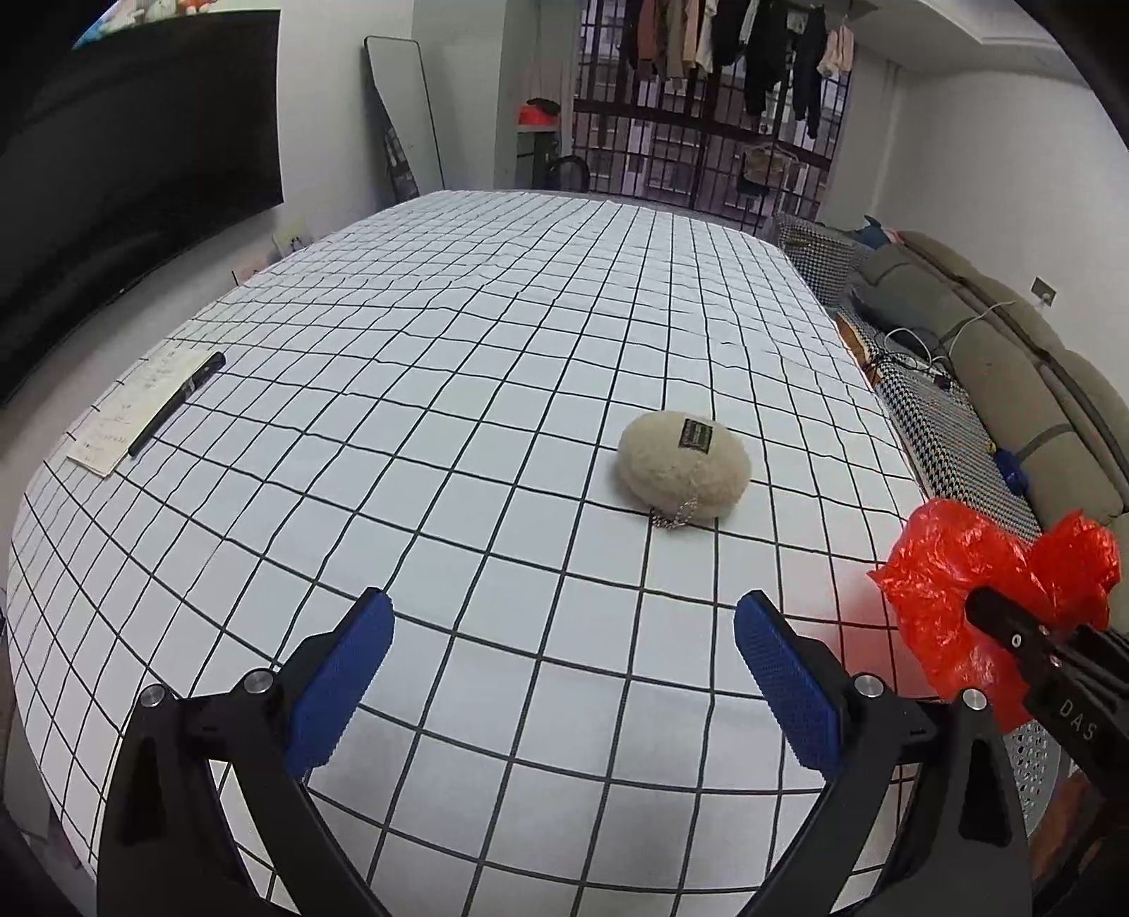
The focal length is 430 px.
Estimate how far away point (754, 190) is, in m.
2.67
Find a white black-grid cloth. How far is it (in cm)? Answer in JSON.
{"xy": [562, 736], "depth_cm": 15.3}
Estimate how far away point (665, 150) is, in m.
2.91
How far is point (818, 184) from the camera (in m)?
2.68
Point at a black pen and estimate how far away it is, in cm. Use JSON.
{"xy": [213, 364], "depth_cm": 30.4}
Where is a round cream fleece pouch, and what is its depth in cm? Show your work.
Pixel: (679, 463)
Opposite edges: (630, 424), (735, 503)
Size in pixels = sqrt((735 - 630)^2 + (503 - 424)^2) = 131 px
Actual size ≈ 7.1 cm
Distance from the camera = focal length * actual size / size in pixels = 430 * 7.1 / 131 = 23.3 cm
